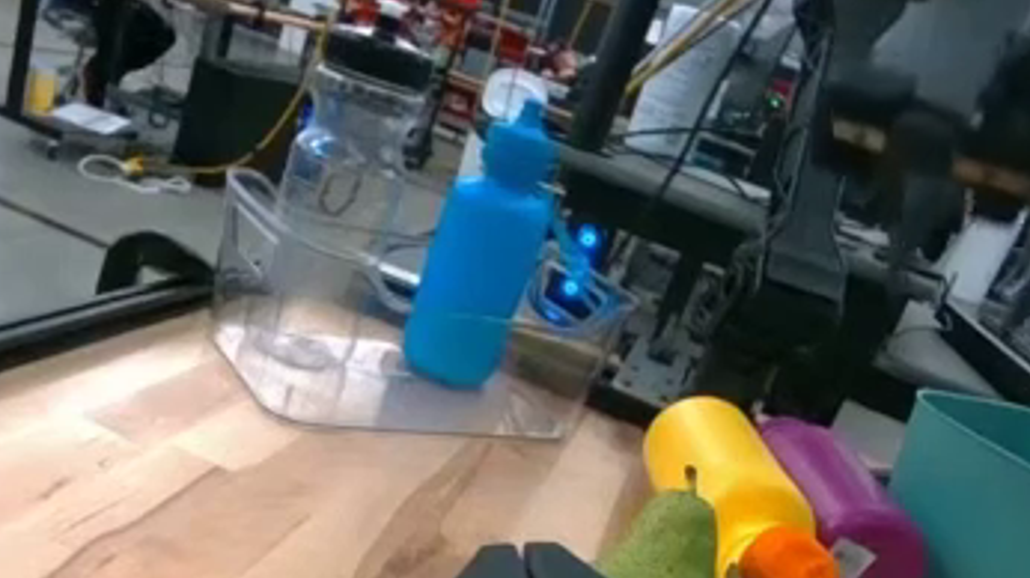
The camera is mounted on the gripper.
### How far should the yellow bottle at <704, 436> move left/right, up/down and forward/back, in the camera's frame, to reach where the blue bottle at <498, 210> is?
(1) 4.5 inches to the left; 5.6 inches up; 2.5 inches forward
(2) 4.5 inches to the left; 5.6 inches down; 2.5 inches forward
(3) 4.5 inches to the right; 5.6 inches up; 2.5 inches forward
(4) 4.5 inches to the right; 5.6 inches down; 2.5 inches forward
1

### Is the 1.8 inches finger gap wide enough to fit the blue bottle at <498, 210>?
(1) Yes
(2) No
2

